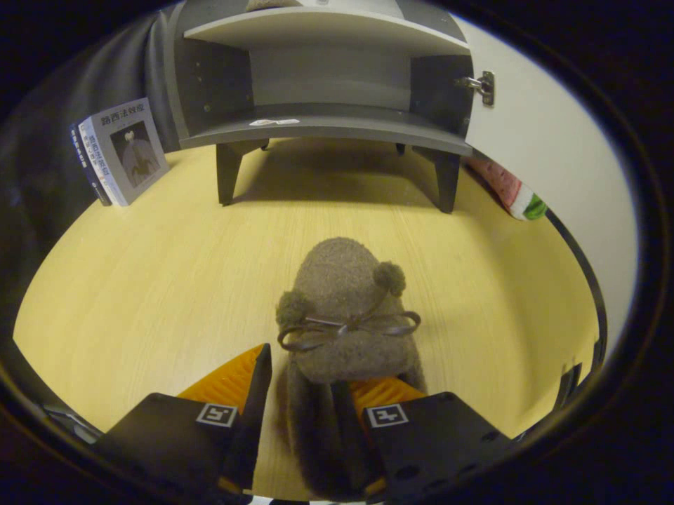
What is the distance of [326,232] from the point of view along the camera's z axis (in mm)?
274

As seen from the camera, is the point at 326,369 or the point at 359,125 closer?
the point at 326,369

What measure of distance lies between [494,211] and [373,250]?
282mm

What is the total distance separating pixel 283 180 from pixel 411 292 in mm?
275

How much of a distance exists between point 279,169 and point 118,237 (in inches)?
12.64

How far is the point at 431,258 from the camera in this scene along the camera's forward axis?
10.08 inches

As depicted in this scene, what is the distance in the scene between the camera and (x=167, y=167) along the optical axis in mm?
401

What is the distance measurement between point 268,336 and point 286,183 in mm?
269

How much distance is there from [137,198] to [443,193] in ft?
1.843

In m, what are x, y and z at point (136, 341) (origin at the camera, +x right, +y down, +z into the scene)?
(-0.207, 0.107, 0.154)

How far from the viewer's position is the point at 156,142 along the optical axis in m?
0.336

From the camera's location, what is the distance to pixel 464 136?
0.245 metres

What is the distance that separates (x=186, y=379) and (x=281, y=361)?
94 millimetres

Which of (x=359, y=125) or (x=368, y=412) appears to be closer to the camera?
(x=368, y=412)

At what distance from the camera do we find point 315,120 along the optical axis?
230 mm

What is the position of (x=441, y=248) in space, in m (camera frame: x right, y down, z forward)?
(0.132, -0.007, 0.268)

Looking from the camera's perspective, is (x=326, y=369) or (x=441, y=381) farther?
(x=441, y=381)

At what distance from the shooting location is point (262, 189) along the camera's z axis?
1.095ft

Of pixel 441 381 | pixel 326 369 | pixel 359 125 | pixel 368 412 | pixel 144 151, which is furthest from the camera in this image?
pixel 144 151

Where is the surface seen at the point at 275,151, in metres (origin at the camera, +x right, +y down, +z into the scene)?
(-0.125, -0.254, 0.442)

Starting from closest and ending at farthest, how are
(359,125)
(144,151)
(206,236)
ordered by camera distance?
1. (359,125)
2. (206,236)
3. (144,151)

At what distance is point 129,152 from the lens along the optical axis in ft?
0.867

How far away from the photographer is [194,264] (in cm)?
22.8
